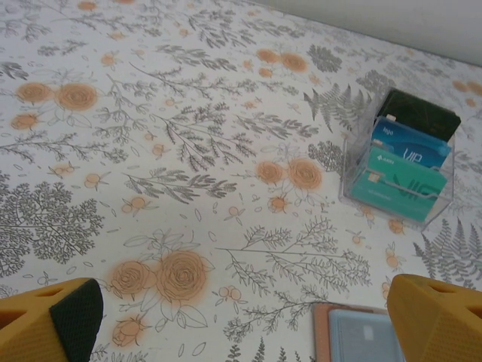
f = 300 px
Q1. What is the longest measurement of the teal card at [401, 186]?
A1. Roughly 84 mm

